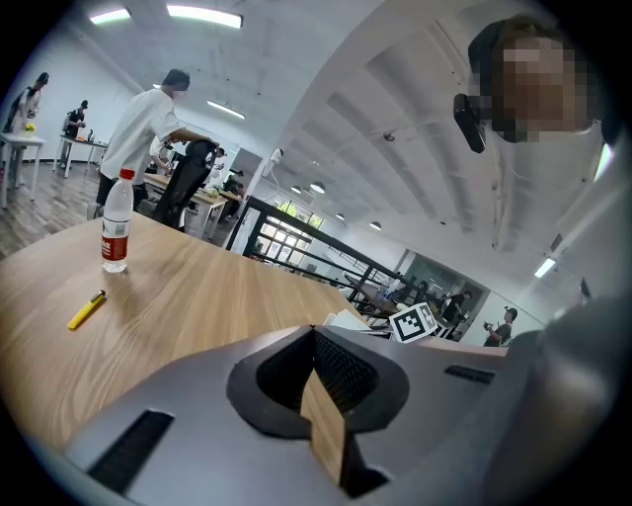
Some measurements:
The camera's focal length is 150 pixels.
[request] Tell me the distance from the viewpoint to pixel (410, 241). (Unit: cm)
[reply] 452.4 cm
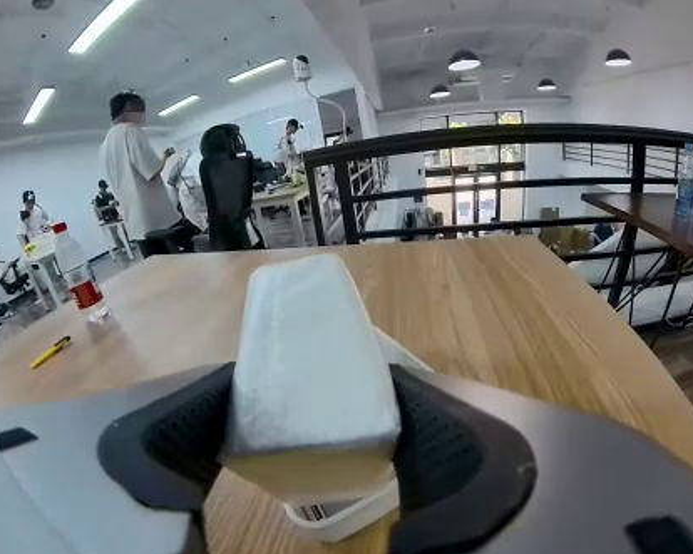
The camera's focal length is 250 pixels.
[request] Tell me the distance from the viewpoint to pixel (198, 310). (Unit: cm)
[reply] 41.0 cm
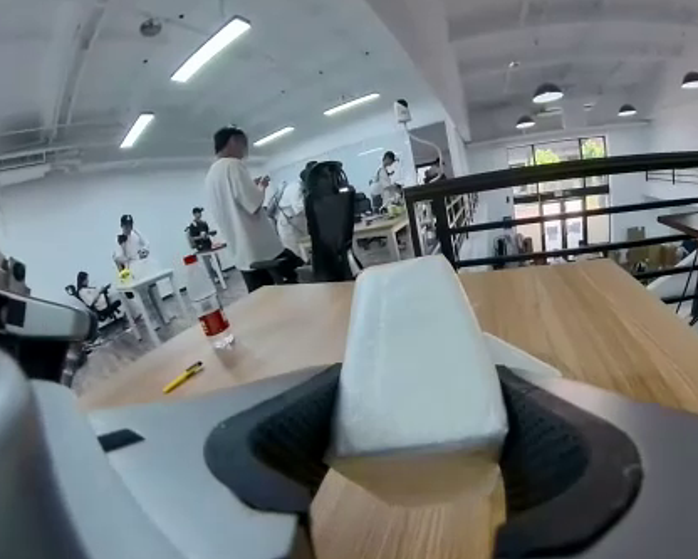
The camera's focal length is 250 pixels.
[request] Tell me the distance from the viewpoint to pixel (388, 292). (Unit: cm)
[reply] 10.7 cm
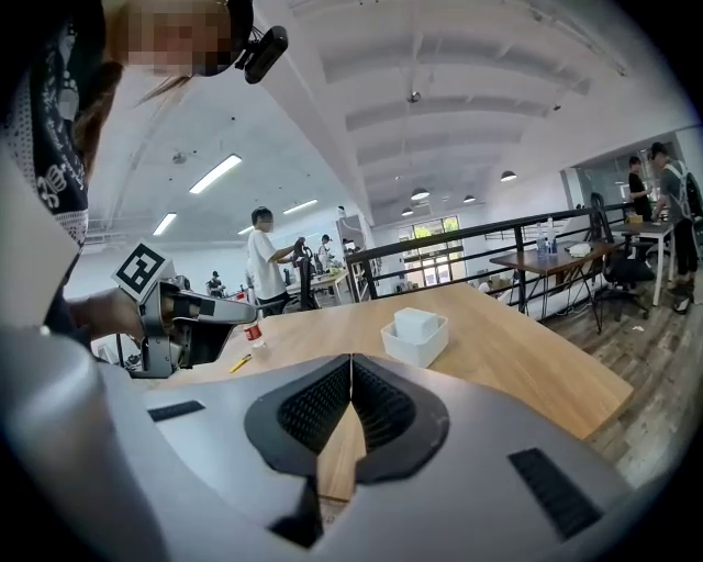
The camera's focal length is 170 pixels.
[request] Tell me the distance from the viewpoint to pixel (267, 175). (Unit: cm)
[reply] 376.9 cm
